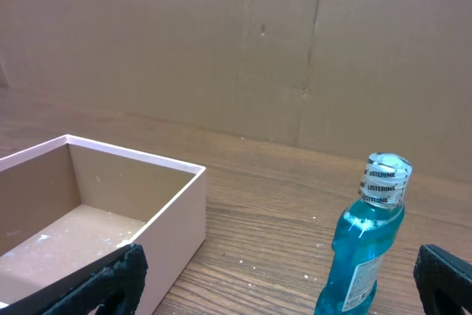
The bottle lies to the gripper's right.
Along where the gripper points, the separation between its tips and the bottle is 9 centimeters.
